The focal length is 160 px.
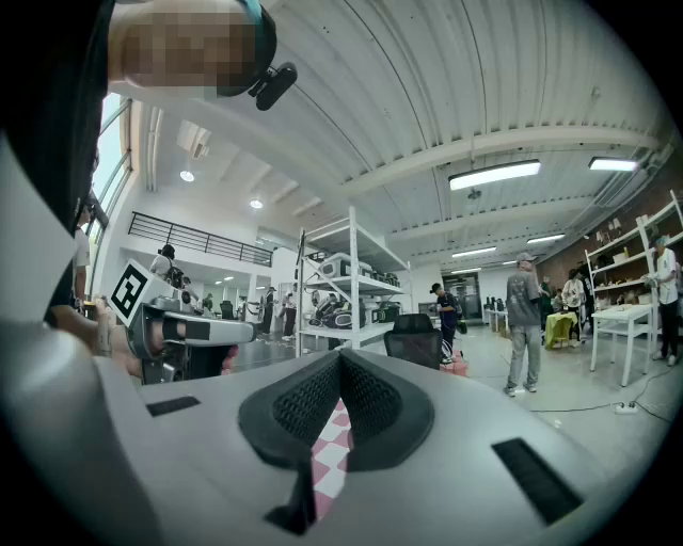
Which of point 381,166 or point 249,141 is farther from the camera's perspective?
point 381,166

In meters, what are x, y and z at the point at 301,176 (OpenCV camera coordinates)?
(-0.462, -1.139, 1.732)

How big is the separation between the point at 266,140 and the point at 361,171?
121.8 cm

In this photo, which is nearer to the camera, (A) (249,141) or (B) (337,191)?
(A) (249,141)

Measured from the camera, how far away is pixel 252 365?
221.9 cm

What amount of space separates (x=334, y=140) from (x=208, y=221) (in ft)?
20.581

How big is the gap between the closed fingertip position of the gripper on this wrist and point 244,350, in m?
3.805

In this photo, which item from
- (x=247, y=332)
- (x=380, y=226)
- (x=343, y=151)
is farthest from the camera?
(x=380, y=226)

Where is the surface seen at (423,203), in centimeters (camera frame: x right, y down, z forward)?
(145.1, -120.2, 251.3)

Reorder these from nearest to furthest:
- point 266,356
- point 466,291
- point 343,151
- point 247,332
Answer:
1. point 247,332
2. point 343,151
3. point 266,356
4. point 466,291

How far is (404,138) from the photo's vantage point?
4.520 feet

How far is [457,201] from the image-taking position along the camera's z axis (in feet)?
7.598

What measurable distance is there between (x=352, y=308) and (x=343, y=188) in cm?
181.0

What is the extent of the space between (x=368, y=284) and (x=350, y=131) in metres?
1.569

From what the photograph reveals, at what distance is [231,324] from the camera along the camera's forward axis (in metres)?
0.149

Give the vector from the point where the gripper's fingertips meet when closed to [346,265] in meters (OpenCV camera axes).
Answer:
(0.061, -0.112, 1.312)

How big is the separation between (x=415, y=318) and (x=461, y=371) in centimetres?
77.5

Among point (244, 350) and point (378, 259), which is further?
point (244, 350)

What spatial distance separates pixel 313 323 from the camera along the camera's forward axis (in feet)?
5.280

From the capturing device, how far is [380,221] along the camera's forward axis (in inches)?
127.49

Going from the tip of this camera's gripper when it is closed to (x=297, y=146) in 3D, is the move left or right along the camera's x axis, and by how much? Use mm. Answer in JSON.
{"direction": "left", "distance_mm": 482}

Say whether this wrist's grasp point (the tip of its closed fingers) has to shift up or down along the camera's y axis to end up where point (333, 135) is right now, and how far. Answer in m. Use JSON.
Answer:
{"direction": "up", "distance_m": 1.499}

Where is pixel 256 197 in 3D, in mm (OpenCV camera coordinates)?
(-3303, -2926, 5627)

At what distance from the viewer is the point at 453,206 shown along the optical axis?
248.6 cm

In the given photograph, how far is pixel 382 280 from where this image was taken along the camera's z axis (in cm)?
201.9

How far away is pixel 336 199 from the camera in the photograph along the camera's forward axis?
86.77 inches

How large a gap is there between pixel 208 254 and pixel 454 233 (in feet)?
26.738
